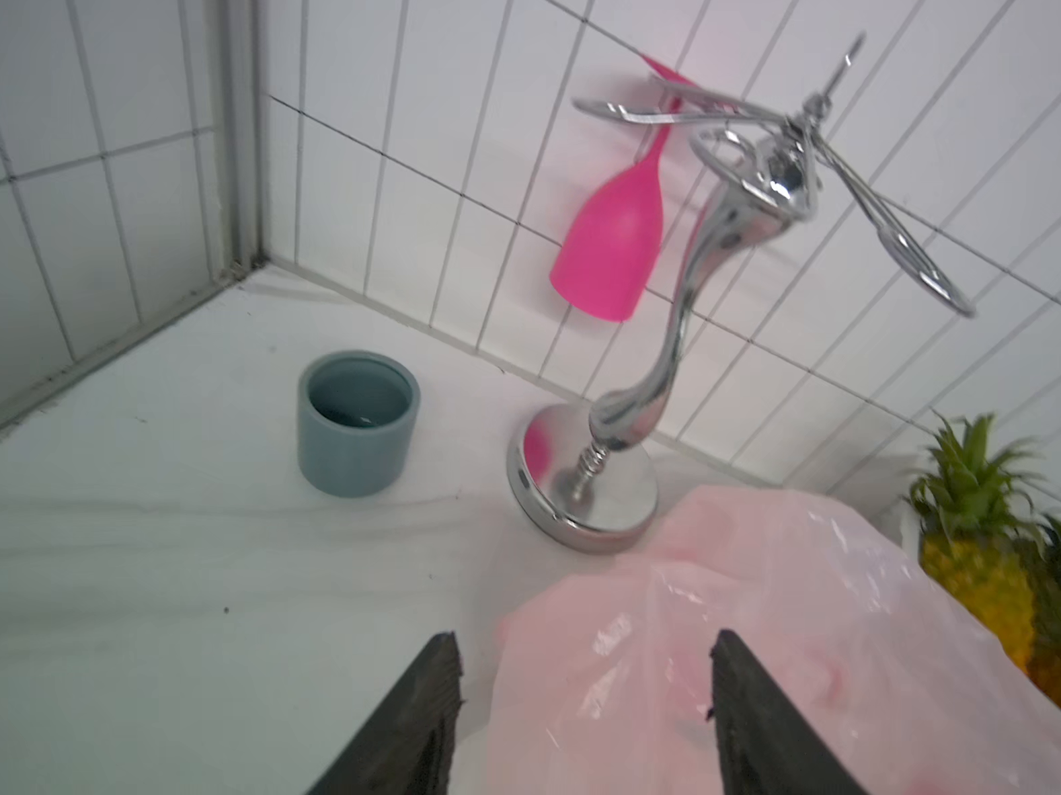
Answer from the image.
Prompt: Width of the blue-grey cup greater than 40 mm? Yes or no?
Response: Yes

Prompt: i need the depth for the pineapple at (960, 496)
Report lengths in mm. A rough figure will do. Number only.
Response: 457

